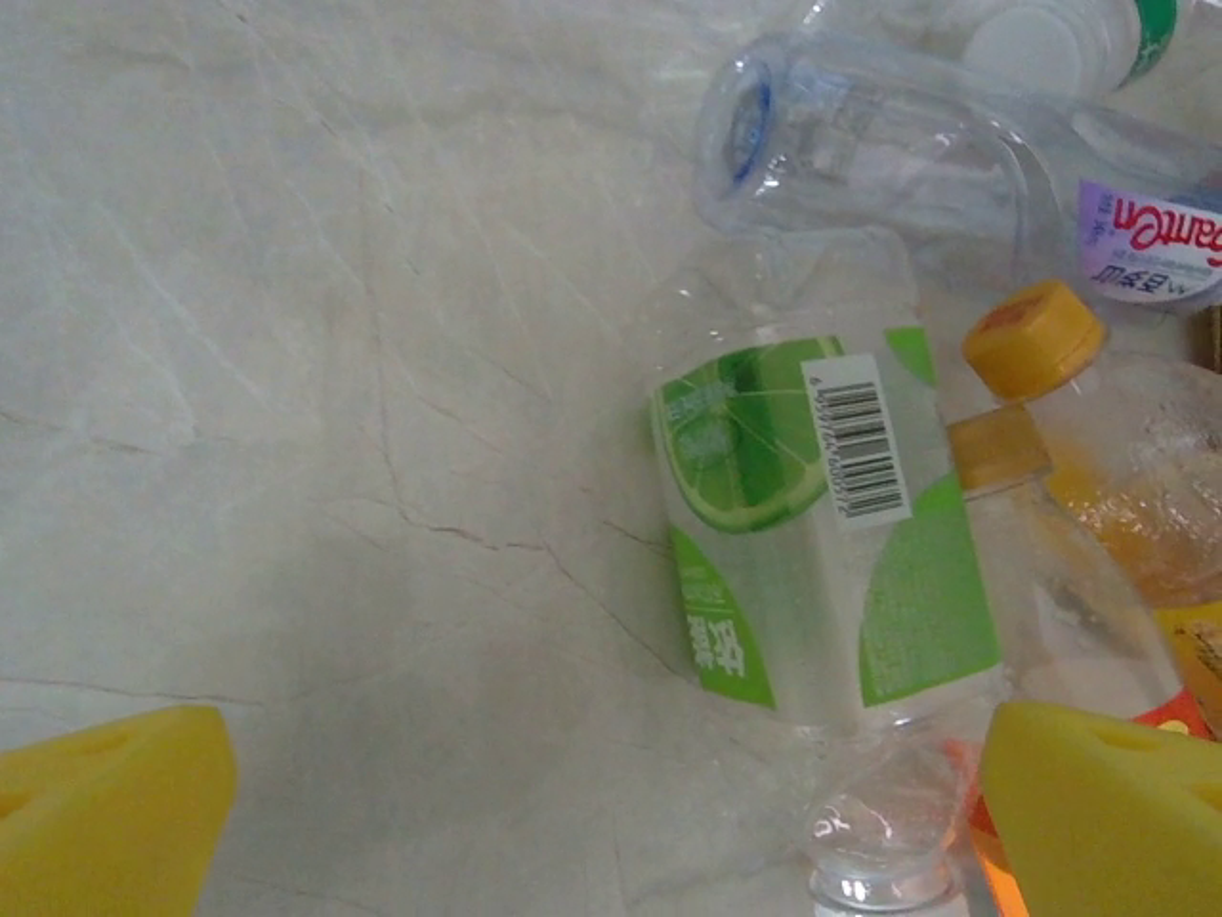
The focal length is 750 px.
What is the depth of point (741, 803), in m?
0.189
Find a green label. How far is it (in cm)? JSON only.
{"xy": [821, 518], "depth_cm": 14.3}
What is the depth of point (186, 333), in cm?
16.5
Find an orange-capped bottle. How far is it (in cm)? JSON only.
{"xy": [1032, 339], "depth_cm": 18.9}
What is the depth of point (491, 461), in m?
0.182
